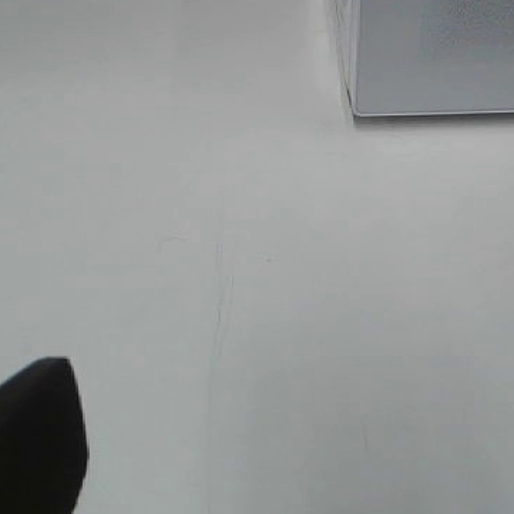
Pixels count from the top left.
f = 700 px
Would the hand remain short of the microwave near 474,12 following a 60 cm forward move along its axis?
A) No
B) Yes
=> A
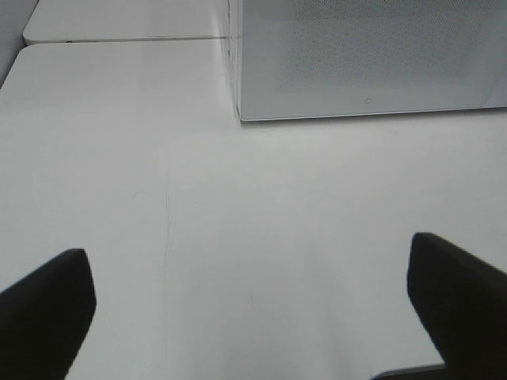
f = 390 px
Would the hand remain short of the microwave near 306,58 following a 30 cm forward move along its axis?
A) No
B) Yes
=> B
